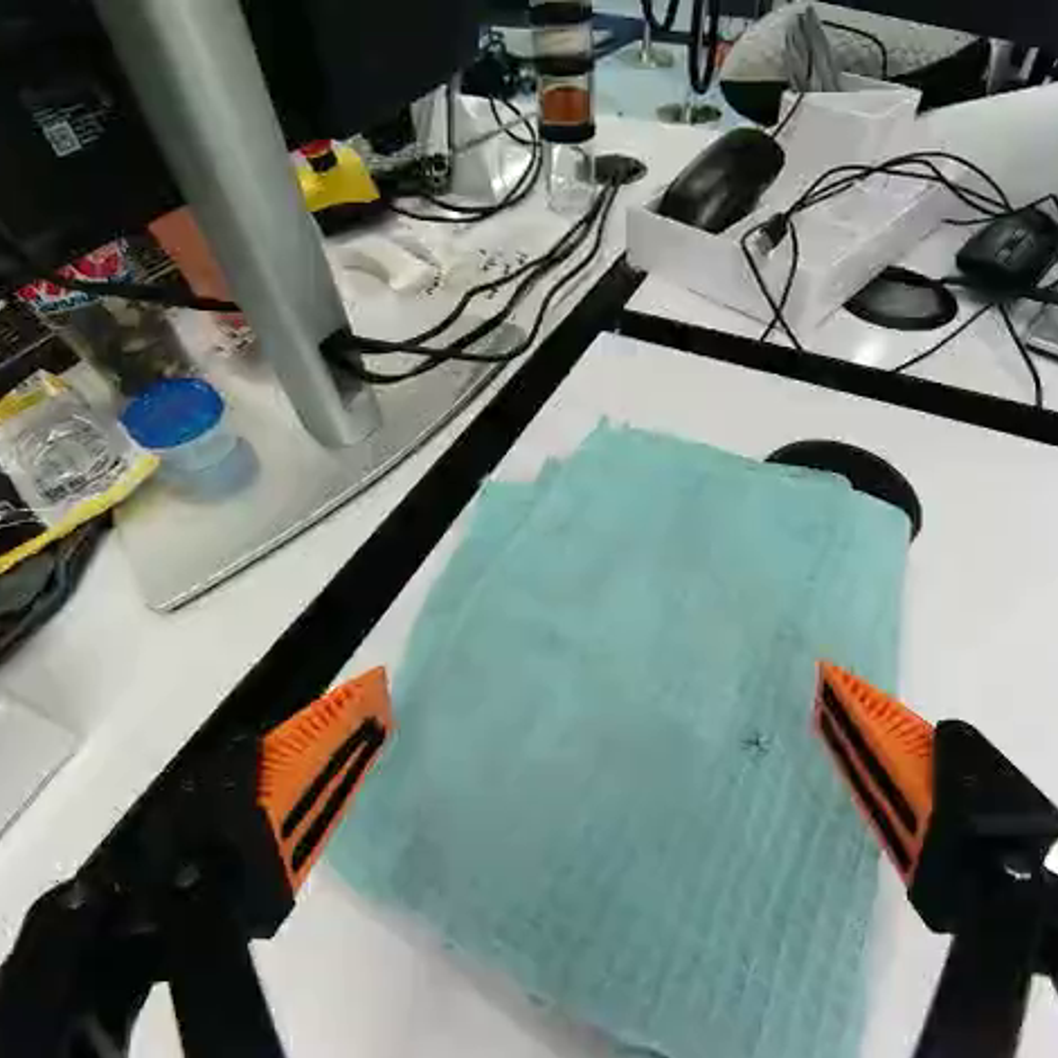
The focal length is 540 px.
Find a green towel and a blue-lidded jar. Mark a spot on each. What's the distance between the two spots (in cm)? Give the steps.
Green towel: pixel (604, 798), depth ~ 18.8 cm
Blue-lidded jar: pixel (172, 417), depth ~ 34.7 cm
Gap across the image ~ 33.2 cm
Depth gap = 34.7 - 18.8 = 15.9 cm
Distance = sqrt(gap across the image**2 + depth gap**2) = sqrt(33.2**2 + 15.9**2) = 36.8 cm
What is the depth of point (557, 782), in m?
0.19
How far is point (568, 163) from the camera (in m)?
0.57
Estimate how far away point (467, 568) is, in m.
0.25
